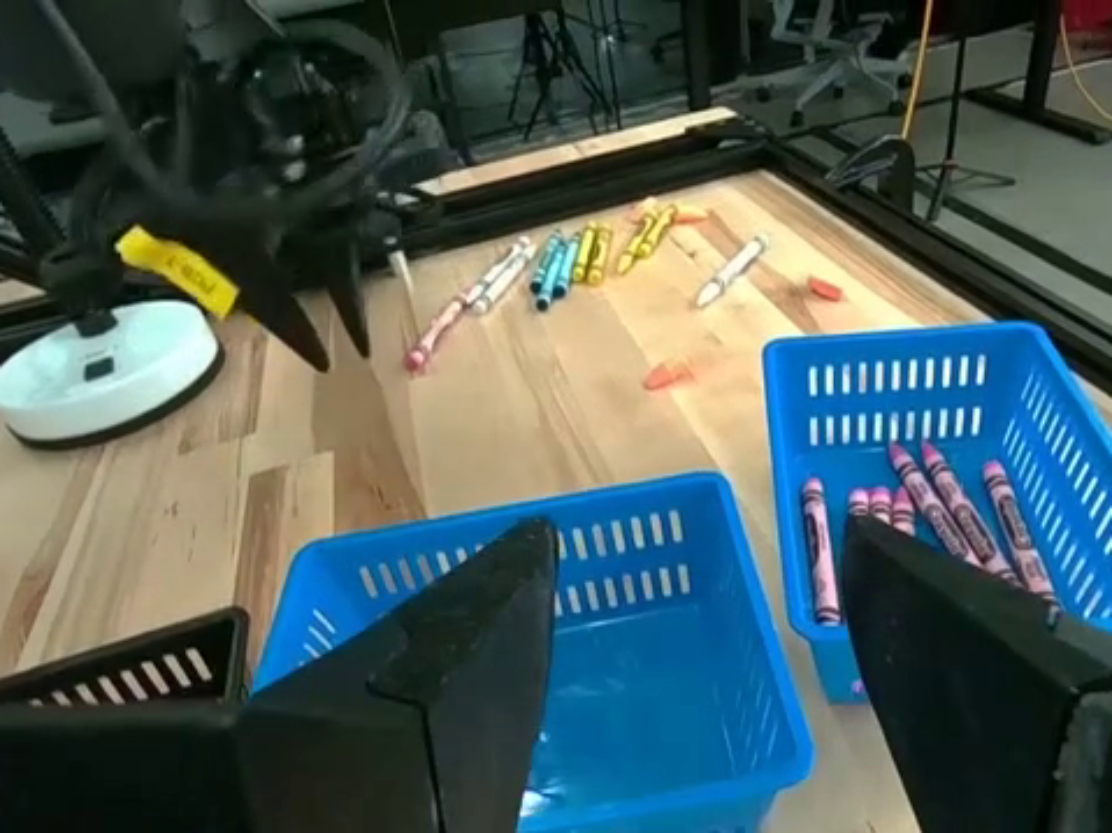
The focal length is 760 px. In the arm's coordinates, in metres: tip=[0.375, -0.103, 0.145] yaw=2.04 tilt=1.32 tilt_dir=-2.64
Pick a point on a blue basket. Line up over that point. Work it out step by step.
Blue basket: at (674, 745)
Spot straight below the gripper: below the image
Error right in the image ≈ -0.018 m
Error up in the image ≈ 0.061 m
Image right, in the arm's axes = (cos(yaw), sin(yaw)) = (cos(2.04), sin(2.04)) = (-0.452, 0.892)
Image up, in the arm's axes = (-sin(yaw), cos(yaw)) = (-0.892, -0.452)
Move = error right × image right + error up × image up = -0.018 × (-0.452, 0.892) + 0.061 × (-0.892, -0.452) = (-0.046, -0.044) m
New position = tip + move = (0.375, -0.103) + (-0.046, -0.044) = (0.329, -0.147) m
Length of the move = √((-0.046)² + (-0.044)²) = 0.064 m
Lined up already (within 0.02 m)? 0.064 ≥ 0.02, so no
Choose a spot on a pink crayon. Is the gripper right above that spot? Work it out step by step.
Pink crayon: at (999, 486)
Spot straight below the gripper: below the image
Error right in the image ≈ 0.120 m
Error up in the image ≈ 0.158 m
Image right, in the arm's axes = (cos(yaw), sin(yaw)) = (cos(2.04), sin(2.04)) = (-0.452, 0.892)
Image up, in the arm's axes = (-sin(yaw), cos(yaw)) = (-0.892, -0.452)
Move = error right × image right + error up × image up = 0.120 × (-0.452, 0.892) + 0.158 × (-0.892, -0.452) = (-0.195, 0.036) m
New position = tip + move = (0.375, -0.103) + (-0.195, 0.036) = (0.180, -0.067) m
Length of the move = √((-0.195)² + 0.036²) = 0.198 m
Lined up (within 0.02 m)? 0.198 ≥ 0.02, so no
